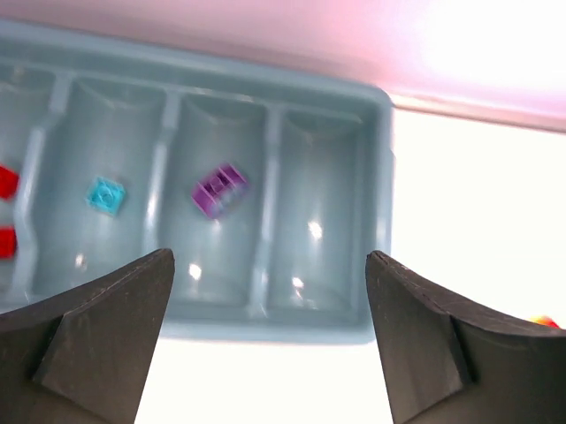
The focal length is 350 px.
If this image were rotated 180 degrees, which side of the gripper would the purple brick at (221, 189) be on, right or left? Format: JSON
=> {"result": "right"}
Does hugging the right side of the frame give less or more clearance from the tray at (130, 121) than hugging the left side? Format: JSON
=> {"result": "more"}
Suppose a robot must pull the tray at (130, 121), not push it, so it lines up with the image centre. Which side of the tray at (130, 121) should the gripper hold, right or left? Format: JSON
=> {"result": "right"}
